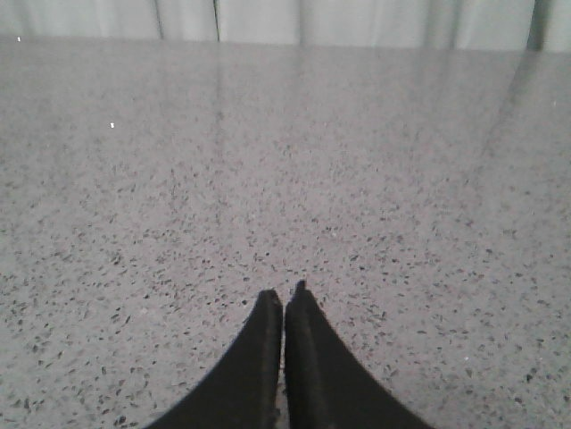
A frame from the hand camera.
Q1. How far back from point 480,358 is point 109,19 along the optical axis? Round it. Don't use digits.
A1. thirty-eight centimetres

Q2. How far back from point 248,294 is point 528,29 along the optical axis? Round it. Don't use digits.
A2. thirty-seven centimetres

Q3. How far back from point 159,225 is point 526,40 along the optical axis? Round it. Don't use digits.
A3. thirty-four centimetres

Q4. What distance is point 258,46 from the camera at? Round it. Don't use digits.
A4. fifty-four centimetres

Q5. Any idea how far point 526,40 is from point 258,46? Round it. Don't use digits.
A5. thirty-four centimetres

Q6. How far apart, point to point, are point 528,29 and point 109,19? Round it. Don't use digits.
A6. fifty-two centimetres

